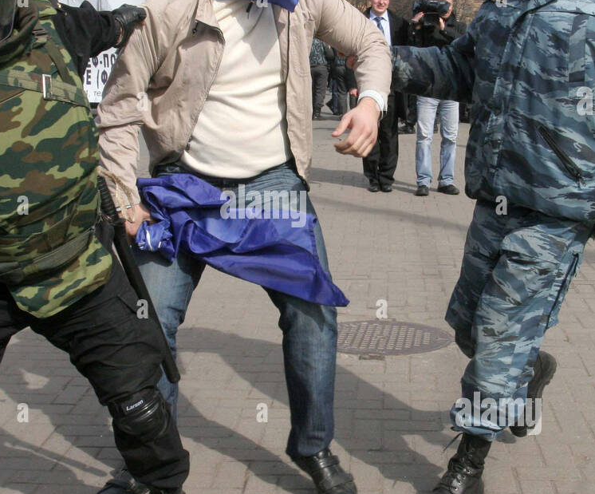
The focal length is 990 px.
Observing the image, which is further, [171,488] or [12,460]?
[12,460]

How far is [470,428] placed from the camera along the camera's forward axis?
10.9ft

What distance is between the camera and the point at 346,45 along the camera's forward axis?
11.4ft

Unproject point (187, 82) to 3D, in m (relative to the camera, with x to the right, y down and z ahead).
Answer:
(-0.36, -0.54, 3.26)

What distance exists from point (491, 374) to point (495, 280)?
12.1 inches

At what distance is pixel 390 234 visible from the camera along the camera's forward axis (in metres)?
8.35

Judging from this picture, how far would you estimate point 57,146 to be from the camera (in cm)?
264

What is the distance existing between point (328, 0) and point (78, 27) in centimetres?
93

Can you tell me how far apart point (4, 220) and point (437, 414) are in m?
2.35

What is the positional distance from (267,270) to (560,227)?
949mm

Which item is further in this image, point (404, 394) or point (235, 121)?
point (404, 394)

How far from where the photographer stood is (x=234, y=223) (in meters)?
3.29

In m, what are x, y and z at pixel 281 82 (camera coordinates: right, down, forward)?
(-0.05, -0.56, 3.37)

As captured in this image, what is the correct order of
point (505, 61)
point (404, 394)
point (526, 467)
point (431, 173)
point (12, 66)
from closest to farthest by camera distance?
point (12, 66) → point (505, 61) → point (526, 467) → point (404, 394) → point (431, 173)

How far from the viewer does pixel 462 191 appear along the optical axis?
425 inches

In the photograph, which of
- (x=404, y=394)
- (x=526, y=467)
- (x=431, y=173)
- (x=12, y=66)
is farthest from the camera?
(x=431, y=173)

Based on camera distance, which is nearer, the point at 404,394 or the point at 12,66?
the point at 12,66

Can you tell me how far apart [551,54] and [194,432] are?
210 centimetres

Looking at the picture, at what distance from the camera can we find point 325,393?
3388 mm

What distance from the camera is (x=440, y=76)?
356cm

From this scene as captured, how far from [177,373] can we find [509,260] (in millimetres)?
1127

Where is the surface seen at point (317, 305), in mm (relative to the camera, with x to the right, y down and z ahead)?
(65, 195, 3325)

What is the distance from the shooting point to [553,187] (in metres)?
3.13
